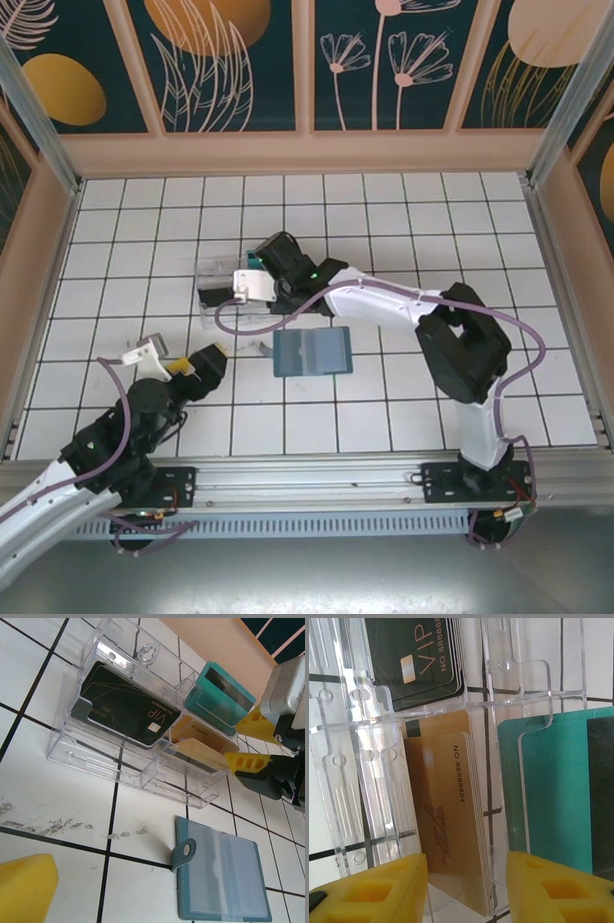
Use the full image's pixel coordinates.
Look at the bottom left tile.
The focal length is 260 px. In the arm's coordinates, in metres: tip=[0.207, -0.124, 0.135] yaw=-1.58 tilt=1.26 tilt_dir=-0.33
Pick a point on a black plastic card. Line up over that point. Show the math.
Black plastic card: pixel (125, 705)
Where the gripper would land: (46, 912)
Offset right in the picture ≈ -0.004 m
Offset up in the picture ≈ 0.157 m
Picture right, in the arm's axes = (cos(yaw), sin(yaw)) = (cos(-1.58), sin(-1.58)) = (-0.009, -1.000)
Picture up, in the arm's axes = (-sin(yaw), cos(yaw)) = (1.000, -0.009)
Move = offset right × picture right + offset up × picture up = -0.004 × (-0.009, -1.000) + 0.157 × (1.000, -0.009) = (0.157, 0.003) m
Target = tip + move = (0.207, -0.124) + (0.157, 0.003) = (0.364, -0.121) m
Length of the move = √(0.157² + 0.003²) = 0.157 m
Lined up before moving (within 0.02 m)? 0.157 ≥ 0.02, so no
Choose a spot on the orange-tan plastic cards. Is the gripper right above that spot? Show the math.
Orange-tan plastic cards: pixel (199, 747)
Where the gripper would land: (46, 912)
Offset right in the picture ≈ 0.086 m
Offset up in the picture ≈ 0.162 m
Picture right, in the arm's axes = (cos(yaw), sin(yaw)) = (cos(-1.58), sin(-1.58)) = (-0.009, -1.000)
Picture up, in the arm's axes = (-sin(yaw), cos(yaw)) = (1.000, -0.009)
Move = offset right × picture right + offset up × picture up = 0.086 × (-0.009, -1.000) + 0.162 × (1.000, -0.009) = (0.161, -0.087) m
Target = tip + move = (0.207, -0.124) + (0.161, -0.087) = (0.368, -0.211) m
Length of the move = √(0.161² + (-0.087)²) = 0.183 m
Lined up (within 0.02 m)? 0.183 ≥ 0.02, so no
